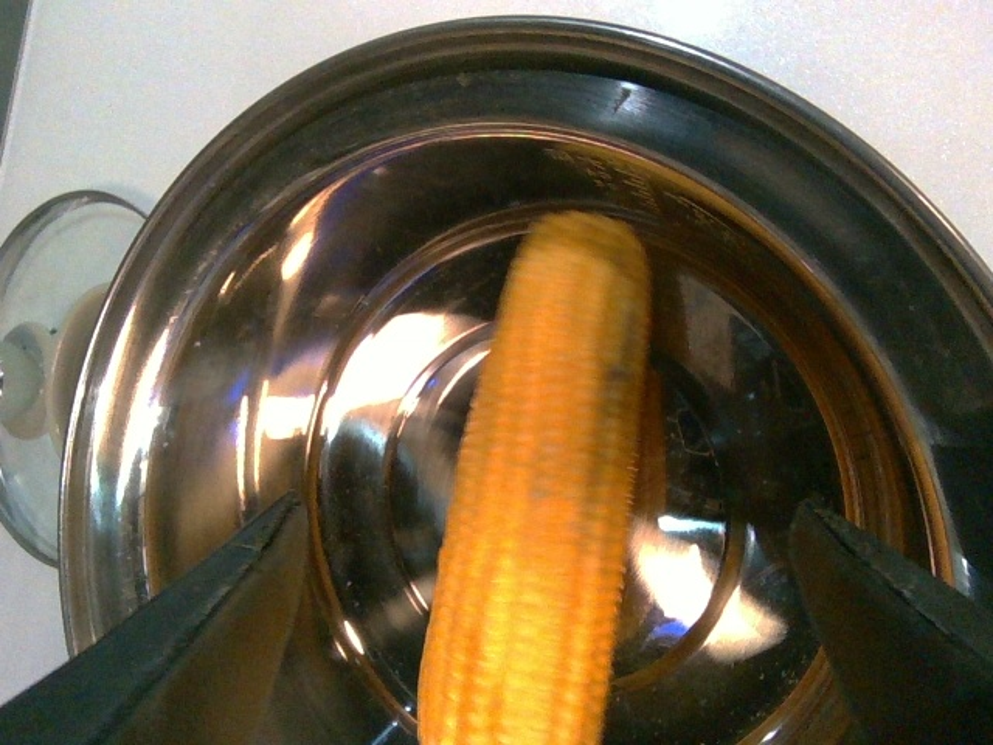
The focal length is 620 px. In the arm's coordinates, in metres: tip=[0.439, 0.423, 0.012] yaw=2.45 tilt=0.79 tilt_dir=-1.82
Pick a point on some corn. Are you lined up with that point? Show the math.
Corn: at (515, 666)
Going straight down, the gripper lands at: (626, 508)
Error right in the picture ≈ -0.026 m
Error up in the picture ≈ -0.039 m
Picture right, in the arm's axes = (cos(yaw), sin(yaw)) = (cos(2.45), sin(2.45)) = (-0.770, 0.638)
Picture up, in the arm's axes = (-sin(yaw), cos(yaw)) = (-0.638, -0.770)
Move = error right × picture right + error up × picture up = -0.026 × (-0.770, 0.638) + (-0.039) × (-0.638, -0.770) = (0.045, 0.013) m
New position = tip + move = (0.439, 0.423) + (0.045, 0.013) = (0.484, 0.436) m
Distance to move = √(0.045² + 0.013²) = 0.047 m
Lined up (within 0.02 m)? 0.047 ≥ 0.02, so no
